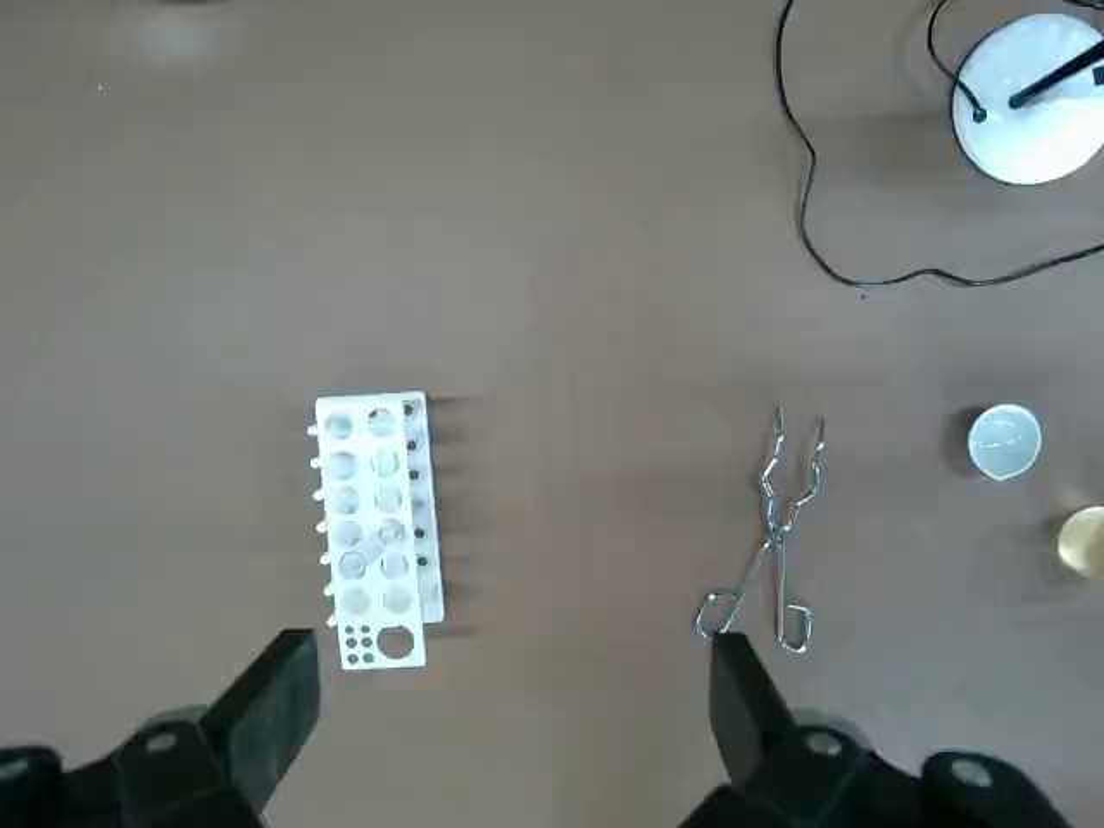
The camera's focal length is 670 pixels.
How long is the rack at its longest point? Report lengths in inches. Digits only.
8.8

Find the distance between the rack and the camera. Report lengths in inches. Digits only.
21.2

